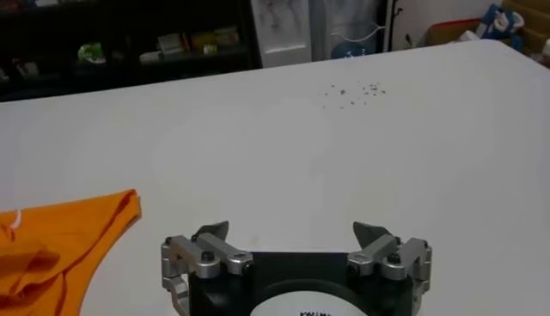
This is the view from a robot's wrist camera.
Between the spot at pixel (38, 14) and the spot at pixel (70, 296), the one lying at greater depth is the spot at pixel (38, 14).
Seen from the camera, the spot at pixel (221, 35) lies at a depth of 179 cm.
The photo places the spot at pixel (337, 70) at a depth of 57 cm.
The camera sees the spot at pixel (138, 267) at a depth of 30 cm.
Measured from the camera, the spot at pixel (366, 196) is 32 cm away.
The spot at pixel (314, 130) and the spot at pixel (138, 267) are 29 cm apart.
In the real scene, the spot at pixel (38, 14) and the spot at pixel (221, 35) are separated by 101 cm, point to point.
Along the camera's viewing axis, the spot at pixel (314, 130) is 43 cm out.
